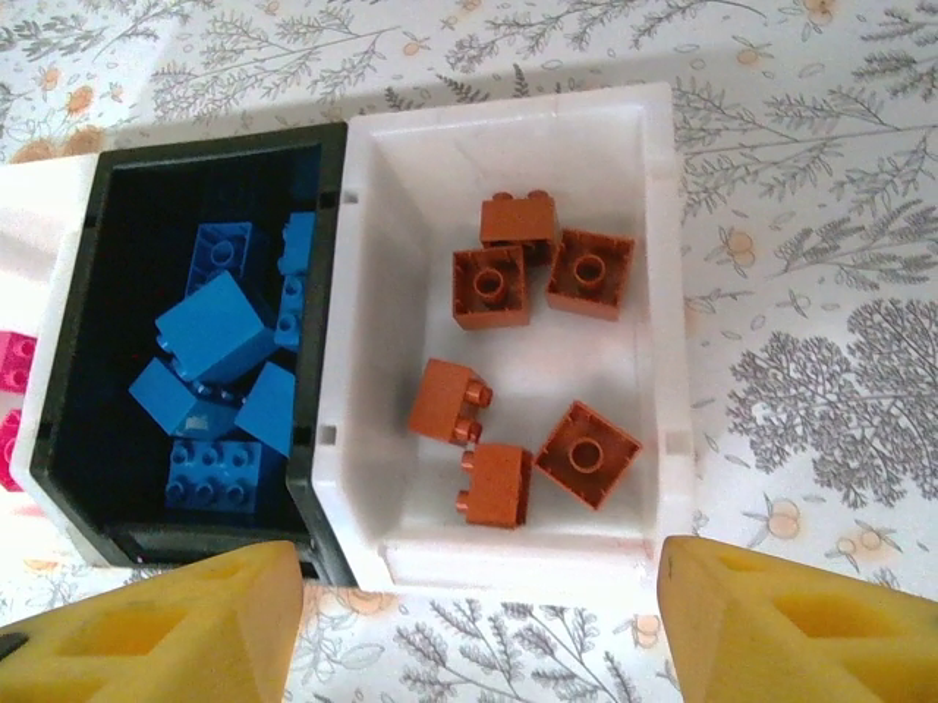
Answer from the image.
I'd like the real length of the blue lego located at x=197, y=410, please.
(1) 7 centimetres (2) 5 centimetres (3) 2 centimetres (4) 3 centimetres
2
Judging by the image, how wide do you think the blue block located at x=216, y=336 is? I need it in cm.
5 centimetres.
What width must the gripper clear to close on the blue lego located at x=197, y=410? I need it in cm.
2 centimetres.
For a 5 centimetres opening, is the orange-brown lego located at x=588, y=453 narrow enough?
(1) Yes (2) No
1
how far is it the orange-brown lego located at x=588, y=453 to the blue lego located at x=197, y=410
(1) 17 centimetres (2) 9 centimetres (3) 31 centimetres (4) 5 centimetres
1
